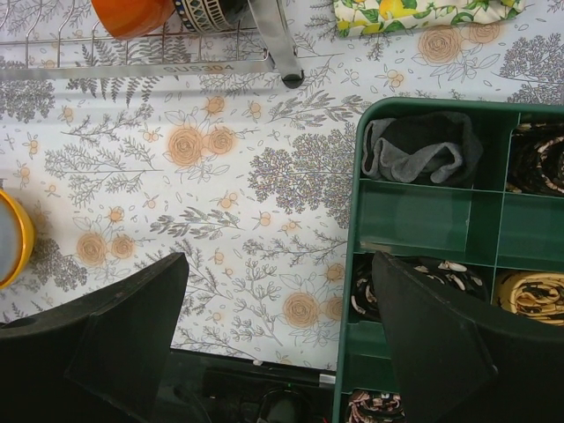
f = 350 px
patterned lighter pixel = Patterned lighter not visible
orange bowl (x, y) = (133, 13)
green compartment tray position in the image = (352, 291)
